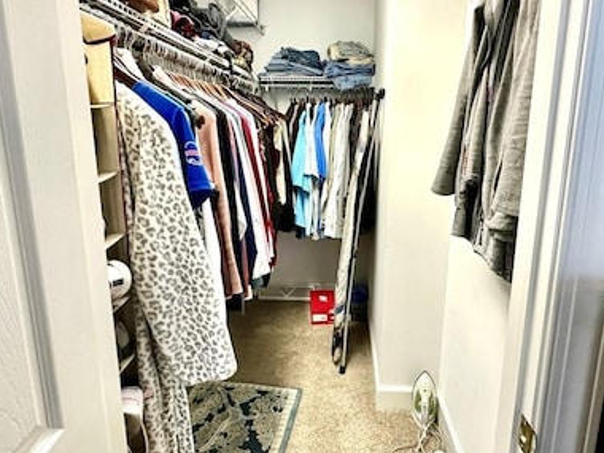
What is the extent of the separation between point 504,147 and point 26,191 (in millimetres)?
780

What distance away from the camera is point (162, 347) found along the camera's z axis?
112 centimetres

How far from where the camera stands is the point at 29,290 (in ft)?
1.57

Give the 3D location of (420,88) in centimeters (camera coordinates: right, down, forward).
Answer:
(47, -54, 165)

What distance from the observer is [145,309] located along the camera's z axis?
1.10m

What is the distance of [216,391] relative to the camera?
211 cm

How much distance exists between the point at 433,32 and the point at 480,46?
63cm

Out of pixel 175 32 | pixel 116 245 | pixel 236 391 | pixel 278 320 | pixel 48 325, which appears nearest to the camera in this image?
pixel 48 325

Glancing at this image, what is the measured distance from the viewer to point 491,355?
3.99 feet

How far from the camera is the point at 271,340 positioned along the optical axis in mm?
2617

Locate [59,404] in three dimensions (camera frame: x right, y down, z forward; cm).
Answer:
(-29, 21, 54)

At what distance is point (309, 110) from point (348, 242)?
79 centimetres

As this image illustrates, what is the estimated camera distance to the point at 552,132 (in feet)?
1.73

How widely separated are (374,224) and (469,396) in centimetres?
107

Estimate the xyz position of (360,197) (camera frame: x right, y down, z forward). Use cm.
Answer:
(30, -15, 219)

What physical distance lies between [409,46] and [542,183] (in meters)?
1.24

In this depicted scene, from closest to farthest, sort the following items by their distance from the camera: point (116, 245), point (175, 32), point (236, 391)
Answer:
point (116, 245)
point (175, 32)
point (236, 391)

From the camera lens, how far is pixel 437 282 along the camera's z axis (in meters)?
1.83

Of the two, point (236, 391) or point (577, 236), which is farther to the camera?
point (236, 391)

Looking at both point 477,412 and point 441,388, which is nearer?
point 477,412

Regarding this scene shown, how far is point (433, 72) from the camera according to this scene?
64.1 inches

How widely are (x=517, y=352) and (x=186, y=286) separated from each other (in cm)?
76

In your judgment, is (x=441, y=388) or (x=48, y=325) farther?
(x=441, y=388)
